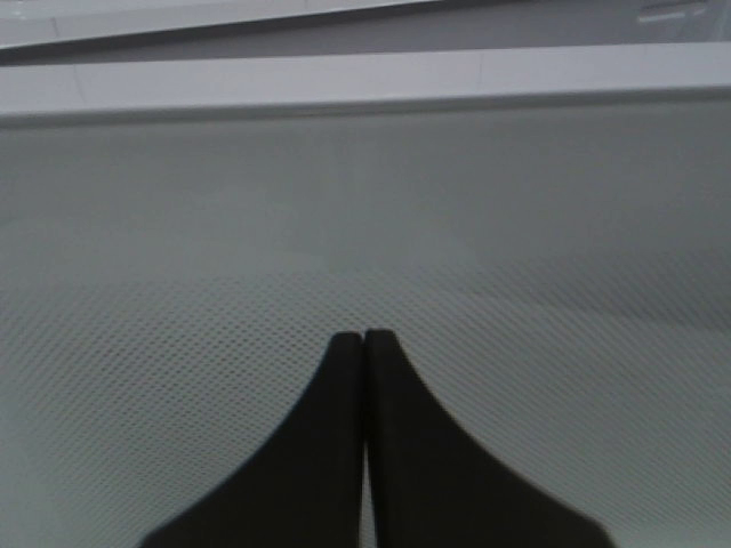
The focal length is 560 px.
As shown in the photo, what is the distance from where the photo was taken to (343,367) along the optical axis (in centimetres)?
10.0

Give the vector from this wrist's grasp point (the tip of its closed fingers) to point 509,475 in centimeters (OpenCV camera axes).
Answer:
(1.8, -0.4, -5.1)

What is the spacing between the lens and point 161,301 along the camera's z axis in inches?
6.20

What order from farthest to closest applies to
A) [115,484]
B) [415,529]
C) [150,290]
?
1. [115,484]
2. [150,290]
3. [415,529]

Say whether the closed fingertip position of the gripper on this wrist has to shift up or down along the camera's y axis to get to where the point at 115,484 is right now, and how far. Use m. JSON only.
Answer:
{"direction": "down", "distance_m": 0.047}

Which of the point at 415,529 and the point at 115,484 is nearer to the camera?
the point at 415,529

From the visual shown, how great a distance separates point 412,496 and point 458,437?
17 millimetres

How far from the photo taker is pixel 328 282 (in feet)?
0.515

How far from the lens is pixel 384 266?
0.155m

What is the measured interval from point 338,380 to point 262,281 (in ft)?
0.217

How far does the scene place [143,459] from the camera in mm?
185

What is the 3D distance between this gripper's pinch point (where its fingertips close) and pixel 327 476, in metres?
0.052

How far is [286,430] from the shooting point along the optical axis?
8.2 cm

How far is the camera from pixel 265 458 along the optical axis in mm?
75

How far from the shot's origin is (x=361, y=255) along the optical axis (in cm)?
15.4

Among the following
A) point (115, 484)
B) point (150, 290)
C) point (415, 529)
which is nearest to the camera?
point (415, 529)

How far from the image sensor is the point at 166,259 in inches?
5.96

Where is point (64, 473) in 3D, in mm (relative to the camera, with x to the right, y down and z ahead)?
(-97, 73, 184)

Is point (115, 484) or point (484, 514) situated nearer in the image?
point (484, 514)

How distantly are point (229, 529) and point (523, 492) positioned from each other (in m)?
0.033

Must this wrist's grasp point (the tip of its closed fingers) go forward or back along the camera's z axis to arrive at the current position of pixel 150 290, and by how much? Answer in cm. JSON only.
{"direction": "forward", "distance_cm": 3.5}

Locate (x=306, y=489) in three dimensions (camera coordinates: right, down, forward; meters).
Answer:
(-0.007, 0.028, 0.067)

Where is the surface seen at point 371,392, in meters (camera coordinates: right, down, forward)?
(0.001, 0.024, 0.095)

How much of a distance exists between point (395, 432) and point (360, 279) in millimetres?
79
